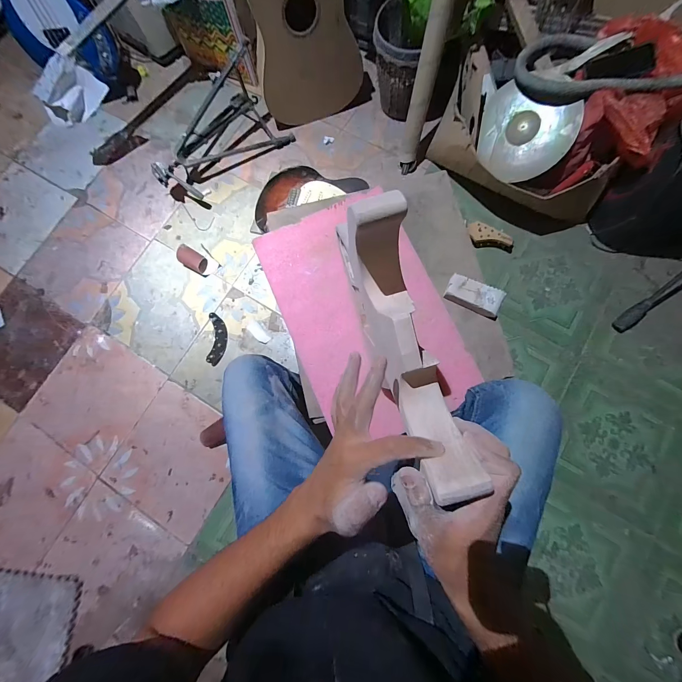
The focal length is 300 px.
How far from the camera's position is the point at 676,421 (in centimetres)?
94.4

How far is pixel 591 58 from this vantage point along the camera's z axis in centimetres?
87.3

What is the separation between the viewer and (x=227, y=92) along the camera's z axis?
1.187 metres

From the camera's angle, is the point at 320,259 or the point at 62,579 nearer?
the point at 320,259

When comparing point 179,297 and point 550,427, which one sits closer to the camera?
point 550,427

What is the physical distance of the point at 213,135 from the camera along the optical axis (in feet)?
3.927

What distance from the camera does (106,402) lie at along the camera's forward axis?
107.7 cm

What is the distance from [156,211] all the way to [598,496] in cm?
185.3

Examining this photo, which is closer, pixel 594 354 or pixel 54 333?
pixel 594 354

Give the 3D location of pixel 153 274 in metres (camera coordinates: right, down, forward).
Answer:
(-0.725, -0.257, 1.155)

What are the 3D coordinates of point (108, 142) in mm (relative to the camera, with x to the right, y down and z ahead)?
(-968, -829, 1247)

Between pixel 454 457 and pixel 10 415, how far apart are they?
1.669m

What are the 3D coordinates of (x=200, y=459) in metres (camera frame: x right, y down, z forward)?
(-0.481, 0.404, 1.022)

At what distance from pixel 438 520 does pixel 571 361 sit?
1.025 meters

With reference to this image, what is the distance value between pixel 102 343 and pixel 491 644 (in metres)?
1.361

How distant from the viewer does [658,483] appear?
3.023 ft

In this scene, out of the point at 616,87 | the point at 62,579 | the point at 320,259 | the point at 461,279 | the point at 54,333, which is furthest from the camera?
the point at 54,333

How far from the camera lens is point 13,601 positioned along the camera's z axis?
951 mm

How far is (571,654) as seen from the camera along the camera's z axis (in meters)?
0.859

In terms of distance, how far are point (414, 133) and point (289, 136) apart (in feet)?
1.670

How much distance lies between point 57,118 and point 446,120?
4.359ft

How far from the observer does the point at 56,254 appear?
1170 mm

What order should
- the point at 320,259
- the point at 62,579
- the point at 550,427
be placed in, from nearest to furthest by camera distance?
the point at 550,427 → the point at 320,259 → the point at 62,579
